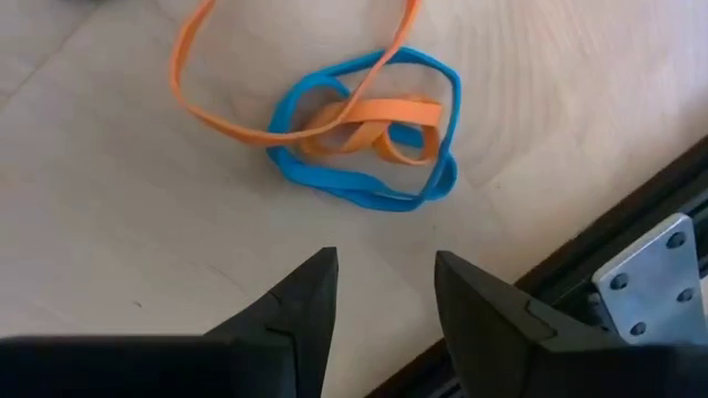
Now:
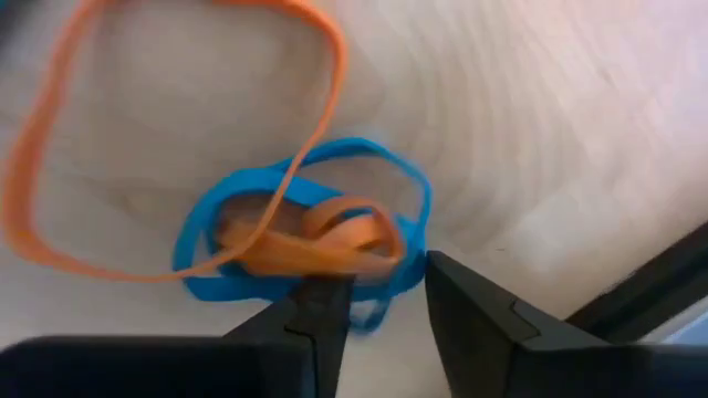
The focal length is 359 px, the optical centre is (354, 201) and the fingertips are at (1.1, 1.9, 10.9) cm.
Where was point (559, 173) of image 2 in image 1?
[546, 124]
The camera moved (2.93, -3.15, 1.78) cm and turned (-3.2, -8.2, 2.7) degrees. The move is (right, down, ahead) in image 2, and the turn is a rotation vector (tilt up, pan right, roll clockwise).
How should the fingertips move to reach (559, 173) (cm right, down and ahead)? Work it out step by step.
Match in image 1: (546, 124)
Lens distortion: small
With the camera's turn undone = (546, 124) rotated by (3.2, 8.2, -2.7) degrees = (617, 83)
Parallax in y = 83 - 173 = -90 px
Pixels from centre = 83 - 201 = -118 px
Depth = (focal length × move down - pixels from centre × move ahead) / parallax = (359 × (-3.15) - (-118) × 1.78) / (-90) = (-1130.85 - (-210.04)) / (-90) = -920.81 / (-90) = 10.2 cm
Right of the camera = (x - centre x) × depth / focal length = (559 - 354) × 10.2 / 359 = 5.8 cm
Down from the camera = (y - centre y) × depth / focal length = (173 - 201) × 10.2 / 359 = -0.8 cm
From the fingertips = (right, down, depth) - fingertips = (5.8, -0.8, 10.2) - (1.1, 1.9, 10.9) = (4.7, -2.7, -0.7) cm
Would the fingertips close on that exact spot? no
